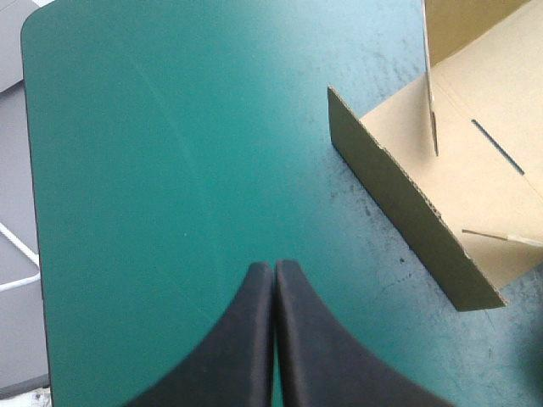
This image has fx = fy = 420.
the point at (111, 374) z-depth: 40.8 centimeters
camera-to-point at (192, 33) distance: 48.1 centimeters
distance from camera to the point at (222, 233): 40.8 centimeters
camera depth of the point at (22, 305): 143.4 centimeters
